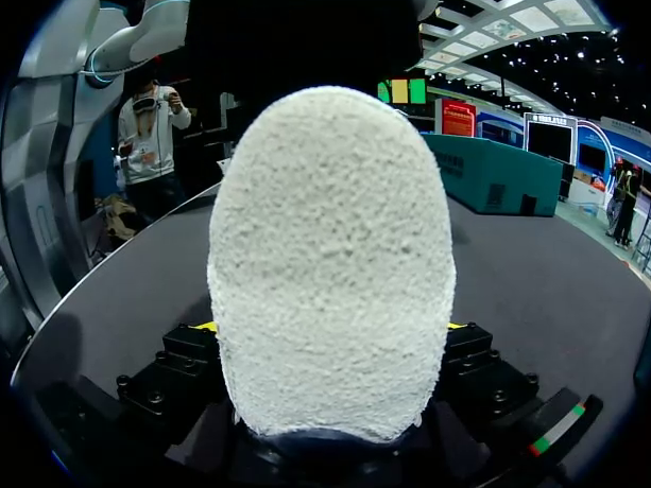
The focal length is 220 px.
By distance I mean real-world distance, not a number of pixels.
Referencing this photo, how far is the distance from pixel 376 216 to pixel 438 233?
17 millimetres

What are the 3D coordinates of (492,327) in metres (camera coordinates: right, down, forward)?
(0.127, 0.066, 0.129)

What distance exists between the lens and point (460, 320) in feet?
0.47

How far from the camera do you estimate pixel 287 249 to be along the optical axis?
0.164ft

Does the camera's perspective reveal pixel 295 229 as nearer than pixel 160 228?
Yes

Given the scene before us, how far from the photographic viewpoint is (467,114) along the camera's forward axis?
499.4cm

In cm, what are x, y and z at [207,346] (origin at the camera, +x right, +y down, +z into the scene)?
(-4.1, 3.6, 6.6)

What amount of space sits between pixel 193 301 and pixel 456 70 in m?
8.39

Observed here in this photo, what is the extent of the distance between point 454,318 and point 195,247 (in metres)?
0.29

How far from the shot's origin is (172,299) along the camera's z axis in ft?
0.55

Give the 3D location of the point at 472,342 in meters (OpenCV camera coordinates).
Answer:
(0.052, 0.036, 0.062)

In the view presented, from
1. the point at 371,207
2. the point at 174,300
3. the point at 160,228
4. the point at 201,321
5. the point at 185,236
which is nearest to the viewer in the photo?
the point at 371,207

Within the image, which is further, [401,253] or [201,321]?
[201,321]

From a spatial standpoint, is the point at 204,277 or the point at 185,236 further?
the point at 185,236

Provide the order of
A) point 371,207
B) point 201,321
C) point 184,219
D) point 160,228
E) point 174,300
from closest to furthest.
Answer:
point 371,207 → point 201,321 → point 174,300 → point 160,228 → point 184,219

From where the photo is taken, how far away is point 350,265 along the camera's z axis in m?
0.05

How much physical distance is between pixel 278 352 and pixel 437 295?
0.04 meters

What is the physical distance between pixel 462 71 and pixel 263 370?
850.6 cm

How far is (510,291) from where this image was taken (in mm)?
160

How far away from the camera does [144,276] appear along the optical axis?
197 mm

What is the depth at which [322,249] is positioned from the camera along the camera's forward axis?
0.05 meters

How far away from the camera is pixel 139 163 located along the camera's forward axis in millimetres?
1007

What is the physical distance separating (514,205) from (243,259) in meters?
0.50
